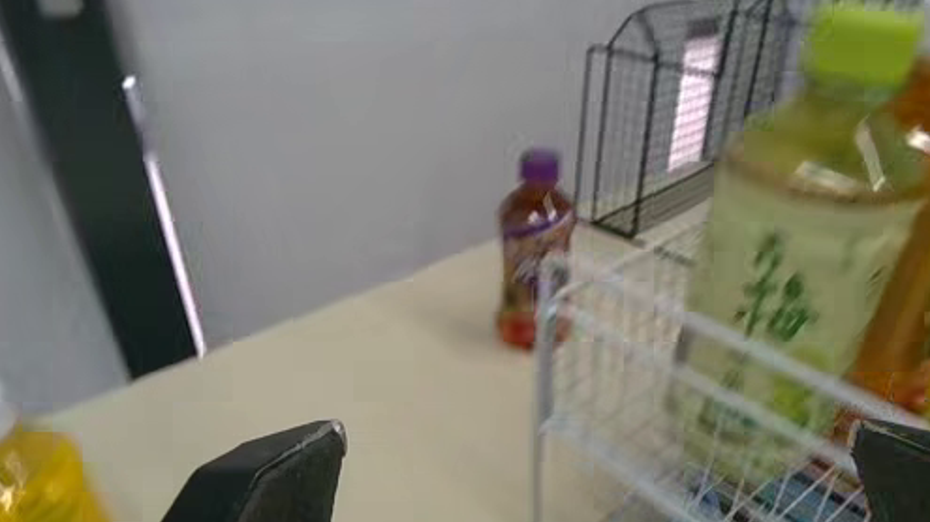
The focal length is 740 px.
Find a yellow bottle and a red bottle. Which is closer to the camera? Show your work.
Yellow bottle: pixel (17, 511), depth ≈ 29.4 cm
Red bottle: pixel (536, 213), depth ≈ 53.7 cm
Comparison: 29.4 < 53.7
Answer: yellow bottle
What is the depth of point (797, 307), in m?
0.225
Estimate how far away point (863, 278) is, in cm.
22.3
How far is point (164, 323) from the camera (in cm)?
71.1
